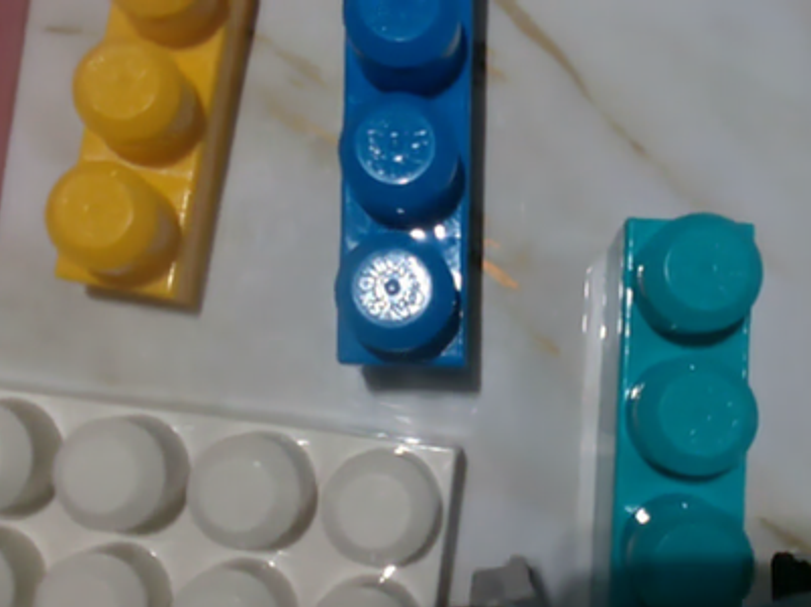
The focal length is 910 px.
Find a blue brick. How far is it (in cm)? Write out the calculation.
Position in the image: (409, 49)
Opposite edges: (344, 182), (469, 184)
Apparent span = √((469 − 344)² + (184 − 182)²) = 125 px
Real span ≈ 3.0 cm
Distance = focal length × real span / apparent span = 910 × 3.0 / 125 = 21.8 cm
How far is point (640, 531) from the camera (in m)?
0.205
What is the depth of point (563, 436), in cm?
25.6
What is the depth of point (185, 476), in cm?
22.7
